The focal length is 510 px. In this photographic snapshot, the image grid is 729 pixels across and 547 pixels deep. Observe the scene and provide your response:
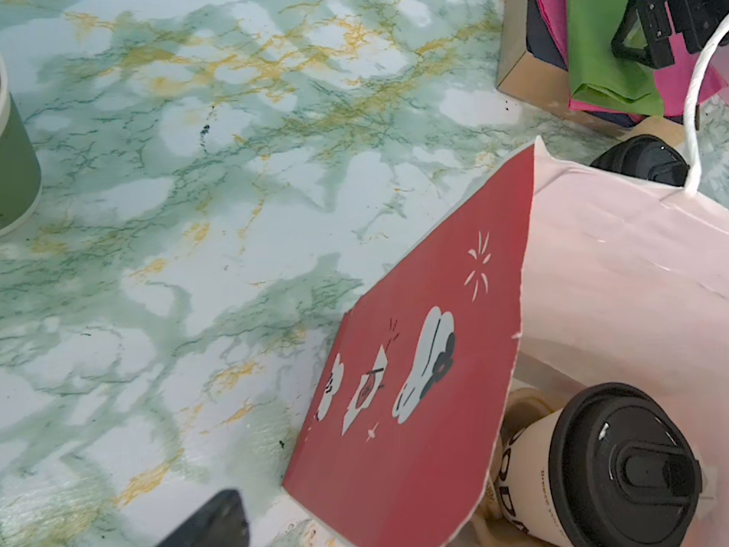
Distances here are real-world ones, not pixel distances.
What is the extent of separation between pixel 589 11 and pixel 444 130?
0.581 ft

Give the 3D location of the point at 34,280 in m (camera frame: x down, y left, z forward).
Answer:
(0.000, 0.183, 0.359)

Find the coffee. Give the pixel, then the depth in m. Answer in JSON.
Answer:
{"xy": [597, 477], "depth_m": 0.246}

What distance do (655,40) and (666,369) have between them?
0.24 metres

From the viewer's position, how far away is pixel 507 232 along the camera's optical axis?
0.465 feet

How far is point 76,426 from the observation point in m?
0.35

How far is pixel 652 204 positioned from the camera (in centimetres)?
15.8

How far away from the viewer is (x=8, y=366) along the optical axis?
348mm

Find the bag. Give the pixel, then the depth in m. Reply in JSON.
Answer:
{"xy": [723, 334], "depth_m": 0.233}

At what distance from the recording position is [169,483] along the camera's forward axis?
34.7 centimetres

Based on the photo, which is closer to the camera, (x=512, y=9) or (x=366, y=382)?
(x=366, y=382)

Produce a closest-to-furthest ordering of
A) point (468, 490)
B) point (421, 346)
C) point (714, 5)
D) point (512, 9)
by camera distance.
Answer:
point (468, 490) < point (421, 346) < point (714, 5) < point (512, 9)

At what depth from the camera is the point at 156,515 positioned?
343mm

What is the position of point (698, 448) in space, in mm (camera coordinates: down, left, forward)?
(99, -198, 277)

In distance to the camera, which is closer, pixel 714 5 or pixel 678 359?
pixel 678 359

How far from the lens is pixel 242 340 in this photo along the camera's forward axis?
0.37 meters

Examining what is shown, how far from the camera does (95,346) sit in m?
0.36

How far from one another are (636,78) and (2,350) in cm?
49.4

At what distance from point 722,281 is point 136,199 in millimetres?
353
